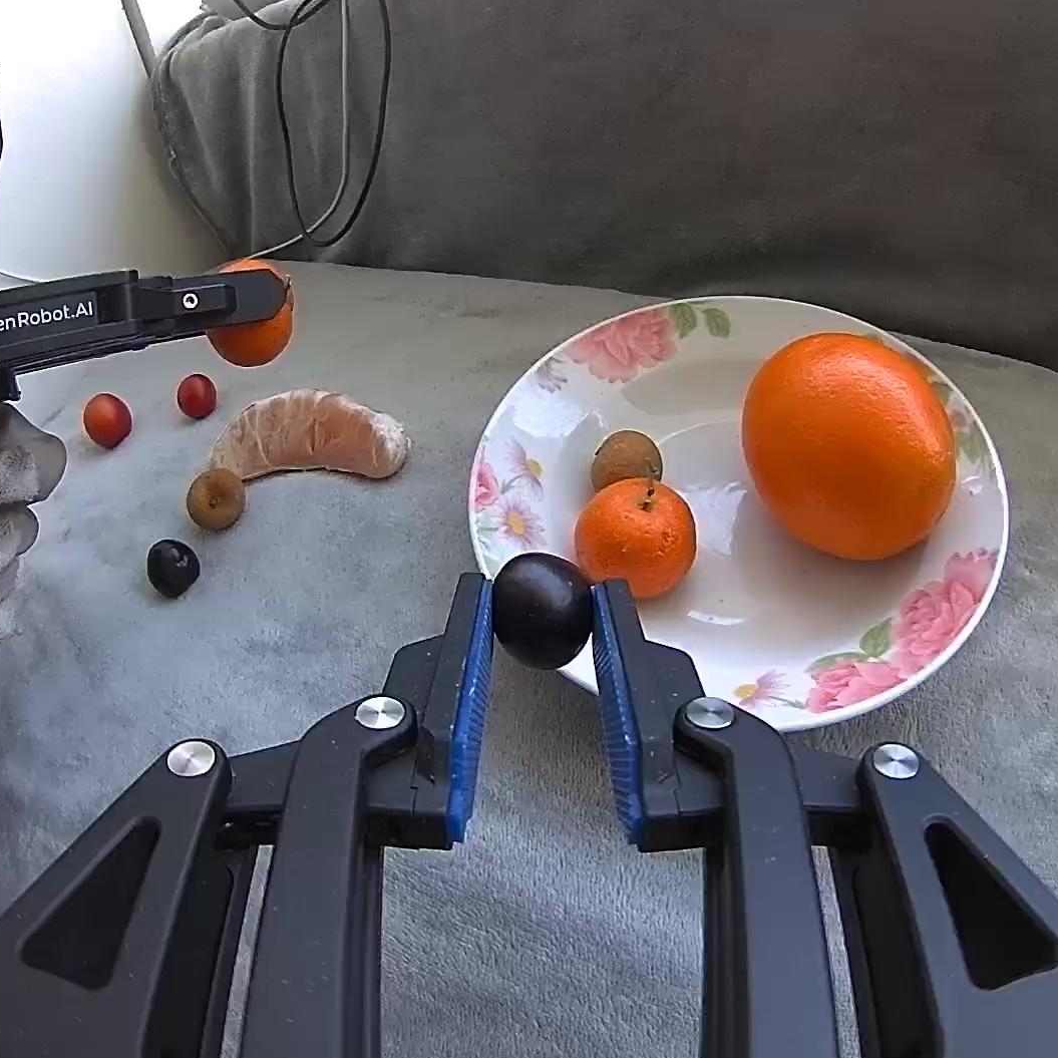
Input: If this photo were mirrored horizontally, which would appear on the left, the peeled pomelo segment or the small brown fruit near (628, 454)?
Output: the small brown fruit
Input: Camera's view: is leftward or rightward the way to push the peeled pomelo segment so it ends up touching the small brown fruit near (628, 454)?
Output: rightward
